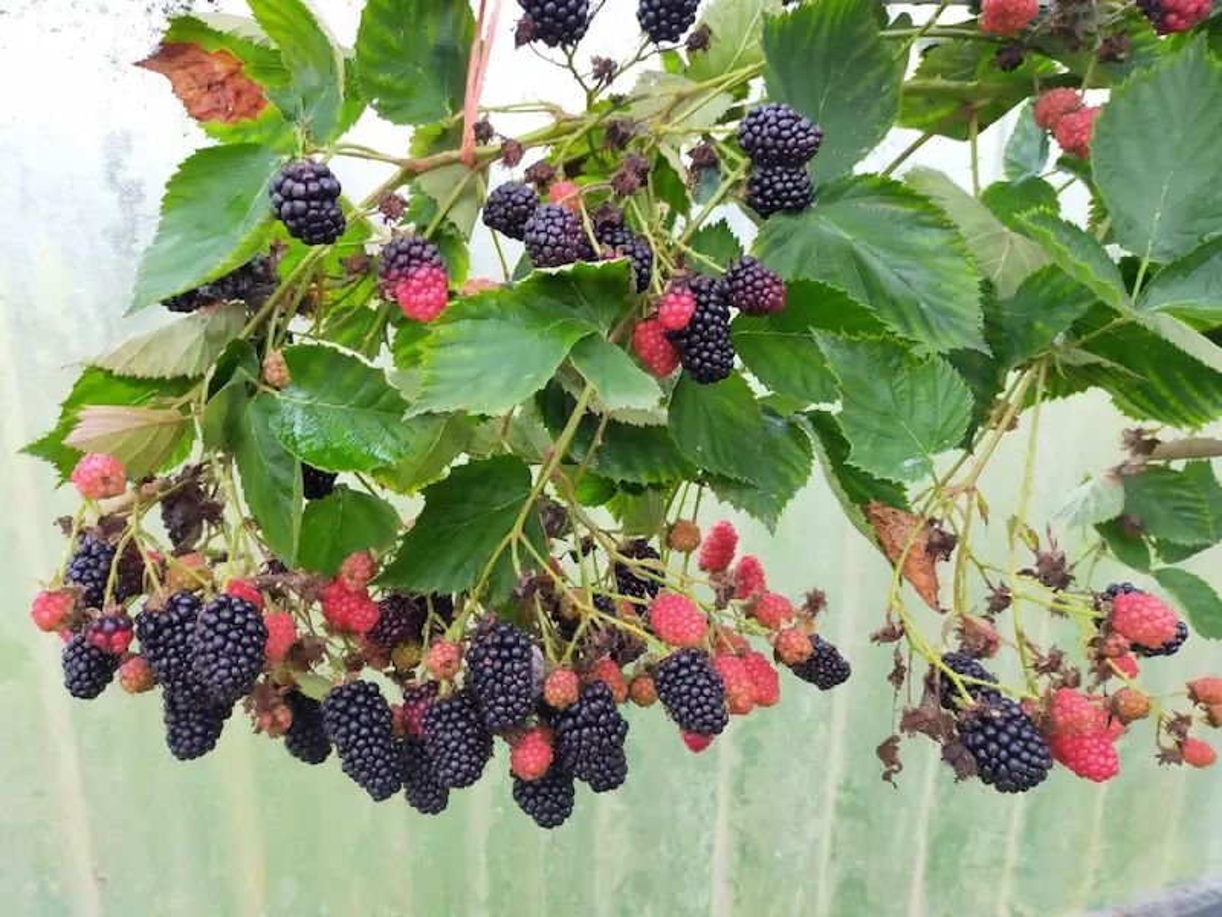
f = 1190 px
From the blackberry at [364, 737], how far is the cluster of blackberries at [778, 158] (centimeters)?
Just about 19.4 centimetres.
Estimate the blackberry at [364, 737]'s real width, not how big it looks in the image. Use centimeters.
About 1.7 centimetres, judging by the image.
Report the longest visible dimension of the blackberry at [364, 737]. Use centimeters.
close to 3.4 centimetres
